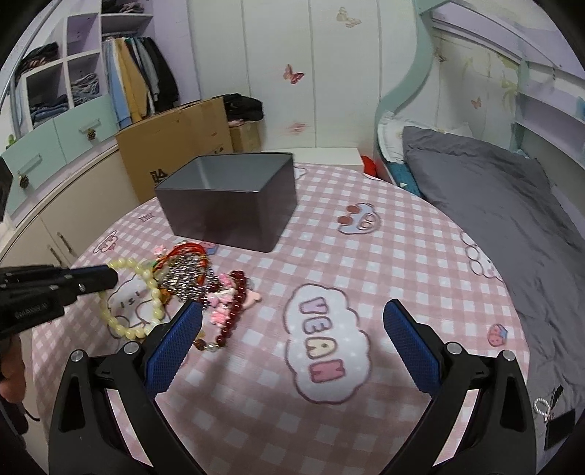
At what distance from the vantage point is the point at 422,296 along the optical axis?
0.16 metres

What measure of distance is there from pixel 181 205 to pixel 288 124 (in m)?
1.27

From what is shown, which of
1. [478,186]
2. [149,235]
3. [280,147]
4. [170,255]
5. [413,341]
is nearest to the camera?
[413,341]

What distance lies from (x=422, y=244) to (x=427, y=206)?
8.3 cm

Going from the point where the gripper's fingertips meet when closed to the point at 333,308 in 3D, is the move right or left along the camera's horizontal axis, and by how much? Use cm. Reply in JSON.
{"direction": "right", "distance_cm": 3.1}

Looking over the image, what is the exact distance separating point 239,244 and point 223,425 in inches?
6.60

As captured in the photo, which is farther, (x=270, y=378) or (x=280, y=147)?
(x=280, y=147)

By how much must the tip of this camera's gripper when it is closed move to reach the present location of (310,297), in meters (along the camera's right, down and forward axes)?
(0.014, 0.011, 0.047)

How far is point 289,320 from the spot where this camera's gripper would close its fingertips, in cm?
4.2

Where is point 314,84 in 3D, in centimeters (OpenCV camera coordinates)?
(13.5, -89.4, 109.7)

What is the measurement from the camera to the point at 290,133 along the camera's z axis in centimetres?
132.2

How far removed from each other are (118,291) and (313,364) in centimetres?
21.4

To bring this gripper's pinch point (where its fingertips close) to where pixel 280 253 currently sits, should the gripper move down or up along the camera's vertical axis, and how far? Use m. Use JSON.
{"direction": "up", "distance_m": 0.021}

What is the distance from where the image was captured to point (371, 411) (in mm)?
102

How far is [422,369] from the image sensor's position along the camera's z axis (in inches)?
2.55

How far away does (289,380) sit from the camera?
0.13 meters

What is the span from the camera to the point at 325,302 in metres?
0.17

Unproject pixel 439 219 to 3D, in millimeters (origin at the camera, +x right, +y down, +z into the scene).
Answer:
(185, -24, 239)

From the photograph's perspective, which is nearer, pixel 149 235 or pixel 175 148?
pixel 149 235

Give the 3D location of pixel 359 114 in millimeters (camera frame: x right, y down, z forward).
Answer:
(412, -745, 1175)

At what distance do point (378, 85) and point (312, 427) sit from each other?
1451 millimetres

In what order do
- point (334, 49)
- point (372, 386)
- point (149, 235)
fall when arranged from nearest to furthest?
point (372, 386) → point (149, 235) → point (334, 49)

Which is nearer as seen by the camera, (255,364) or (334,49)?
(255,364)

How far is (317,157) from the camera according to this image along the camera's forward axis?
1.22 m

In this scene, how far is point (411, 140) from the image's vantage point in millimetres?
939

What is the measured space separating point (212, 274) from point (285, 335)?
0.308ft

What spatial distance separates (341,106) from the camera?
1.17 meters
